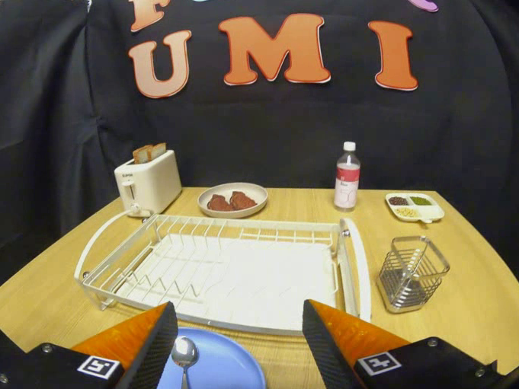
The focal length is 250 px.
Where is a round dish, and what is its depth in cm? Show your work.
Position in the image: (251, 189)
Endpoints: (197, 200), (267, 200)
Size in the image = 267 − 197 = 70 px
Actual size ≈ 19.1 cm
Depth = focal length × actual size ÷ size in the image = 250 × 19.1 ÷ 70 = 68.2 cm
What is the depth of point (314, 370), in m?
0.21
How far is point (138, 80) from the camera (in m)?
0.78
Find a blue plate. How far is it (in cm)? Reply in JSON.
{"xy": [228, 387], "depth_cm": 19.2}
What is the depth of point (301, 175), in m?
0.79
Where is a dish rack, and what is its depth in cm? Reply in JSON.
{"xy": [238, 269], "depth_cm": 40.5}
